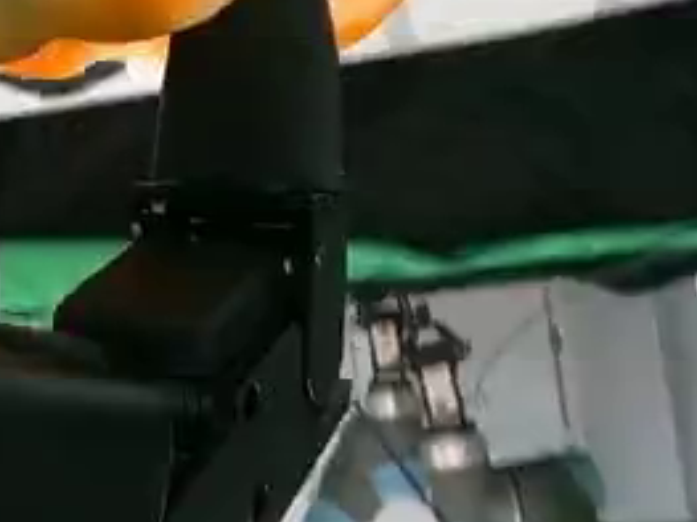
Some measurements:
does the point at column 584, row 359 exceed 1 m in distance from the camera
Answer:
Yep.
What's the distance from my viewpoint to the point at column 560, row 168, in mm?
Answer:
Its depth is about 766 mm.
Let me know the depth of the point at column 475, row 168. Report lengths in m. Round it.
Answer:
Roughly 0.78 m.
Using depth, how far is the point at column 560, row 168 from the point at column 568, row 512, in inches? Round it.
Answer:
Roughly 22 in in a straight line.
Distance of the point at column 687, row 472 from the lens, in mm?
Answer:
The depth is 1578 mm.
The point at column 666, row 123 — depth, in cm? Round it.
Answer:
It's about 75 cm away.
